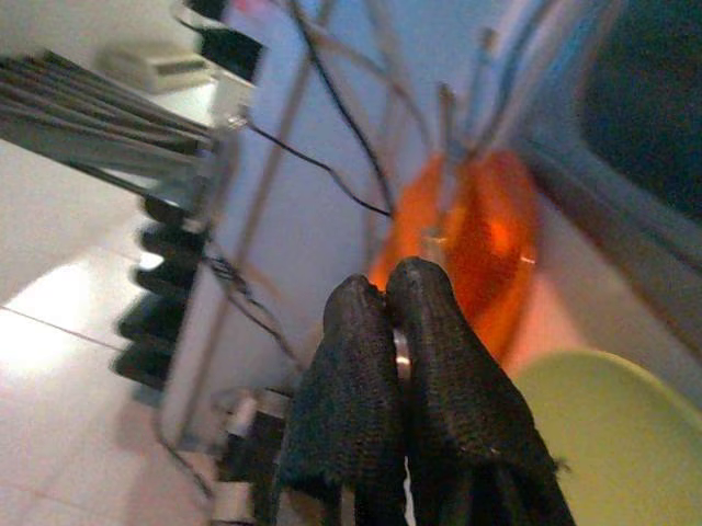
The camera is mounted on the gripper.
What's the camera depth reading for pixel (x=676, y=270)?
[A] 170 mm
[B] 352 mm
[A]
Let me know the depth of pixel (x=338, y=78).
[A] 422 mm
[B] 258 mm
[A]
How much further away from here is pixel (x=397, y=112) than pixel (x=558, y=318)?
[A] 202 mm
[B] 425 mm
[A]
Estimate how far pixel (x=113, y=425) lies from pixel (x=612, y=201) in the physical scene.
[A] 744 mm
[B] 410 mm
[A]
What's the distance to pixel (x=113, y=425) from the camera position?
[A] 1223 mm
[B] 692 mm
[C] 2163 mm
[B]
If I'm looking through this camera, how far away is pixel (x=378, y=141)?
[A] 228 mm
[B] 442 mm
[B]
